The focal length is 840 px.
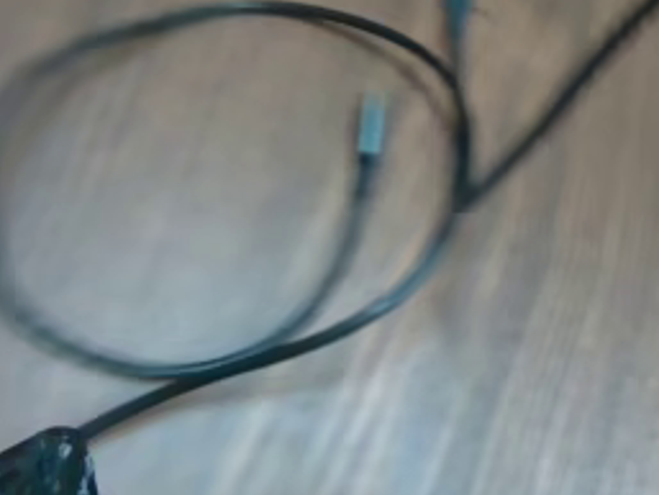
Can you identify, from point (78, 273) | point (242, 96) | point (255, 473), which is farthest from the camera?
point (242, 96)

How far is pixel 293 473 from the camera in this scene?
0.980 ft

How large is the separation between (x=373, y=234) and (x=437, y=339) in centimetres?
4.7

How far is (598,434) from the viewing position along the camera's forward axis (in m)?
0.302

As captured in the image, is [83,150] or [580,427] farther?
[83,150]

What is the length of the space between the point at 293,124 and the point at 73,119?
0.081 m

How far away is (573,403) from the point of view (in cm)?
30.6

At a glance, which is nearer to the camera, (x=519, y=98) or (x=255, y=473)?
(x=255, y=473)

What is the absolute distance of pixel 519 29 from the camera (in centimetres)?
35.4

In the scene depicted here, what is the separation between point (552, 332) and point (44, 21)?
0.231 meters

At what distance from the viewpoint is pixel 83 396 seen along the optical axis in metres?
0.306

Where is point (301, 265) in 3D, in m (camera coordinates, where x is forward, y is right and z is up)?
(0.320, -0.009, -0.006)

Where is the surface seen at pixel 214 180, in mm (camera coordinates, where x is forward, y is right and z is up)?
(330, -41, 26)

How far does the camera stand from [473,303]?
31.7 cm

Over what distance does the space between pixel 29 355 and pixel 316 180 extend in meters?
0.114

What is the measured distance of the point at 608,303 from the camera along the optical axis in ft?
1.041

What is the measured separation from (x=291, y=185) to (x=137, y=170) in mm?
56

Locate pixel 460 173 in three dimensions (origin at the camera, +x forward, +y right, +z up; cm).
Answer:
(33.3, 5.3, 3.0)

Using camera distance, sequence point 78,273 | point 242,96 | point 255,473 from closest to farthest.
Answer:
point 255,473, point 78,273, point 242,96

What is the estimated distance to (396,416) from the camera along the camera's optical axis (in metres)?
0.304

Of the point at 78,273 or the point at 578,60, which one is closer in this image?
the point at 78,273

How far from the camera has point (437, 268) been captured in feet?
1.052

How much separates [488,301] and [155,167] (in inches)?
5.31
